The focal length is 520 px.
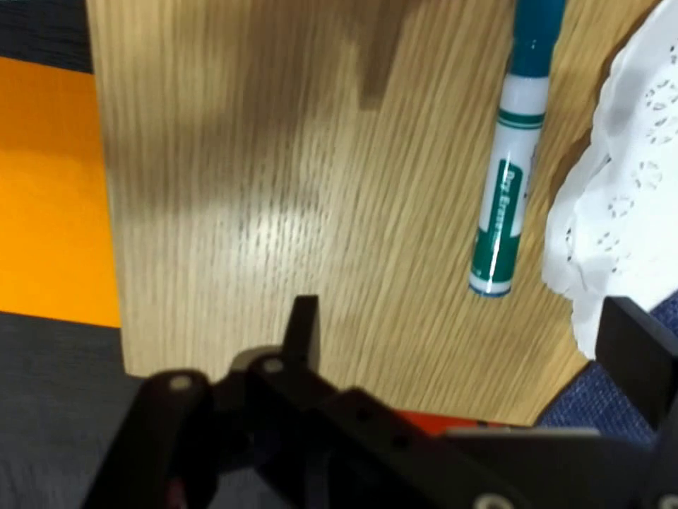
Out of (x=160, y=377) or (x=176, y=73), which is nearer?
(x=160, y=377)

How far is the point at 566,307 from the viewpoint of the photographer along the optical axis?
25.4 cm

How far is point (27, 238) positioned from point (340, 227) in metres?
1.02

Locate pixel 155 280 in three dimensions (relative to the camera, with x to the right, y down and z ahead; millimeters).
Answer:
(-87, 12, 249)

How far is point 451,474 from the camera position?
0.07m

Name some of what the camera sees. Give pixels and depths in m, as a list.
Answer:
- marker (504, 184): 0.206 m

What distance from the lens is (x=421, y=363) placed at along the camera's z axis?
277 mm

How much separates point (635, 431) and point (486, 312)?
12.4 cm

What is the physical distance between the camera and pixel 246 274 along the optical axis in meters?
0.24

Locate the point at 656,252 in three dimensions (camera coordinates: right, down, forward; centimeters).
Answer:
(14.6, -0.1, 23.2)

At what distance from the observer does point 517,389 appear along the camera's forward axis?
289 millimetres

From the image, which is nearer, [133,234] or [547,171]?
[547,171]

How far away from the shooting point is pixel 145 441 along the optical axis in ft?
0.30

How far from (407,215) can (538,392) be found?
14.2 centimetres

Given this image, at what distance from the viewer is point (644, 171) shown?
0.686 feet

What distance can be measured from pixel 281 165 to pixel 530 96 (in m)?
0.10

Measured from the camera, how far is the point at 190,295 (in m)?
0.25

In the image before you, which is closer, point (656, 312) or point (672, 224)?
point (672, 224)
